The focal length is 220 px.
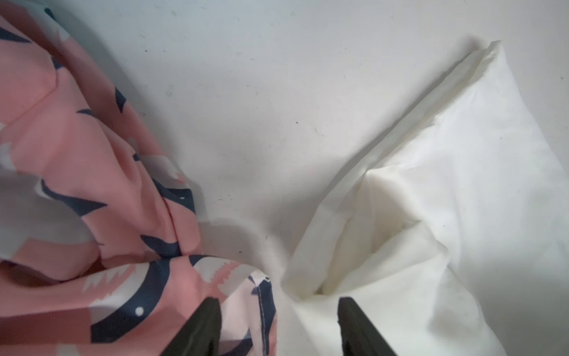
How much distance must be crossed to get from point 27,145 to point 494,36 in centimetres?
38.3

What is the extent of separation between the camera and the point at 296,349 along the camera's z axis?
0.169 m

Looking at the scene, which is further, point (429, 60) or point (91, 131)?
point (429, 60)

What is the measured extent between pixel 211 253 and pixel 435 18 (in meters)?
0.283

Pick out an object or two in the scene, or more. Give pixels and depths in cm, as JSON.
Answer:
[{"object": "pink shorts", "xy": [67, 157], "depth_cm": 10.7}]

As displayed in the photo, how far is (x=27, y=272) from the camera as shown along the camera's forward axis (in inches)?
3.82

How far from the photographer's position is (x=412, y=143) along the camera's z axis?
187 mm

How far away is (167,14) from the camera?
161 mm

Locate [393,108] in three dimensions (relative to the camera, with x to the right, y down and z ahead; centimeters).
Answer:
(9.6, -5.8, 20.0)

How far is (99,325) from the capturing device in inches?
4.49

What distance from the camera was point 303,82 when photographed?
7.18 inches

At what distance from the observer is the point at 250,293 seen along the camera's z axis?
154mm

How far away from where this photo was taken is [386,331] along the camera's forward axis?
0.158 m

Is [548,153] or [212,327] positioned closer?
[212,327]

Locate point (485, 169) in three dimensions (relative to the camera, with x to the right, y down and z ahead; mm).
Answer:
(193, -7, 219)

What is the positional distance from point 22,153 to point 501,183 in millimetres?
358

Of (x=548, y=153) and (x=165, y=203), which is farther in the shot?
(x=548, y=153)

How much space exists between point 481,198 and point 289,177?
0.189 metres
